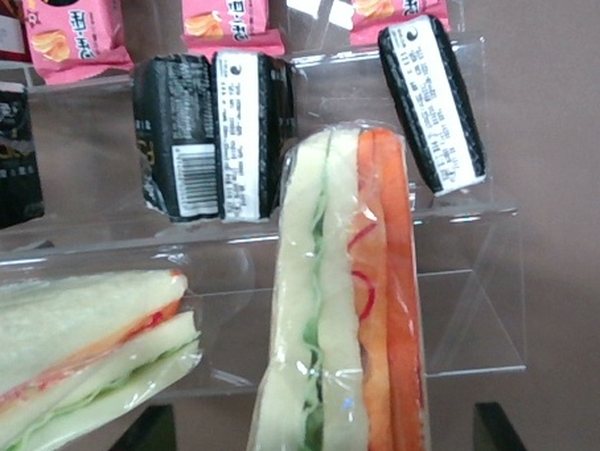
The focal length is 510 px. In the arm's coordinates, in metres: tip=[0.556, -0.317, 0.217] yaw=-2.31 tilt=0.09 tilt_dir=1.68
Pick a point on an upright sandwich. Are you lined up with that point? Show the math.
Upright sandwich: pixel (342, 352)
Where the gripper would land: (329, 408)
Gap right in the picture ≈ 0.005 m
Gap up in the picture ≈ 0.017 m
Picture right, in the arm's axes = (cos(yaw), sin(yaw)) = (cos(-2.31), sin(-2.31)) = (-0.674, -0.739)
Picture up, in the arm's axes = (-sin(yaw), cos(yaw)) = (0.739, -0.674)
Move = gap right × picture right + gap up × picture up = 0.005 × (-0.674, -0.739) + 0.017 × (0.739, -0.674) = (0.009, -0.015) m
Target = tip + move = (0.556, -0.317) + (0.009, -0.015) = (0.565, -0.332) m
Length of the move = √(0.009² + (-0.015)²) = 0.017 m
Lined up (within 0.02 m)? 0.017 < 0.02, so yes
